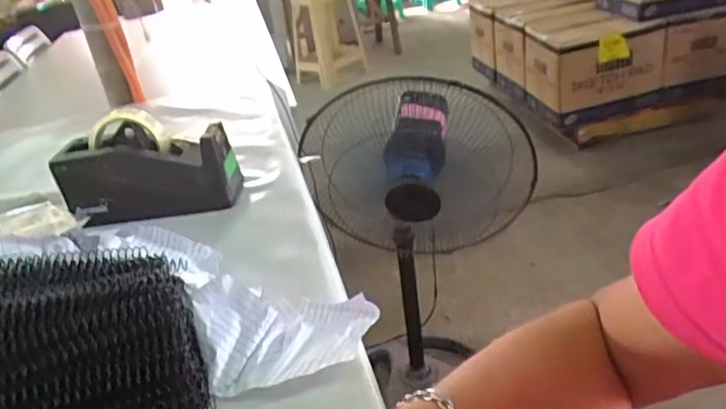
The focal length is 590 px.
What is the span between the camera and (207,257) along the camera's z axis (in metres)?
0.56

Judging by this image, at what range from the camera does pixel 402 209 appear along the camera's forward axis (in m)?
0.99

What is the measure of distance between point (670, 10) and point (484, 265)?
102.4cm

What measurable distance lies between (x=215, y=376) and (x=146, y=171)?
0.30 meters

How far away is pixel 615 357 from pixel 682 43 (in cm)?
191.0

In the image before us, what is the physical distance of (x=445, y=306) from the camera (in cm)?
169.5

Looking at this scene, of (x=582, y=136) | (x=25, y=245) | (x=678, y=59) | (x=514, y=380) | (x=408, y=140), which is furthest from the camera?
(x=582, y=136)

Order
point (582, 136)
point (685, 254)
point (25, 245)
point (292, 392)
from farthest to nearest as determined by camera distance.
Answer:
point (582, 136) > point (25, 245) > point (292, 392) > point (685, 254)

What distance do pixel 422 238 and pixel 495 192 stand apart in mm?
179

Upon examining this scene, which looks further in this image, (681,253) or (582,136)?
(582,136)

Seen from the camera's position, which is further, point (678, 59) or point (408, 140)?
point (678, 59)

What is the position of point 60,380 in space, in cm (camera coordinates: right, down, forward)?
(-19.6, 11.4, 38.5)

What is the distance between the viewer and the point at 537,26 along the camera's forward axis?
2235 millimetres

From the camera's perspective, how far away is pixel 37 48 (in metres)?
2.14

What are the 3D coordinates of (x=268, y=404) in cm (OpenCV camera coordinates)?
(-6.7, 14.3, 42.4)

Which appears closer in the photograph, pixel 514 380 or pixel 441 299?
pixel 514 380

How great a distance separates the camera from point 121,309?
0.42 meters

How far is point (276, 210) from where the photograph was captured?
675mm

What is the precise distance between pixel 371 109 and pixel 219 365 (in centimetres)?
62.7

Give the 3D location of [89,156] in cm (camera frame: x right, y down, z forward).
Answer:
(-29.8, -5.2, 64.6)

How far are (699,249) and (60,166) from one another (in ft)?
2.06

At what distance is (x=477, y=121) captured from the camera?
0.92 metres

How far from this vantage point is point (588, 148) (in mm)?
2214
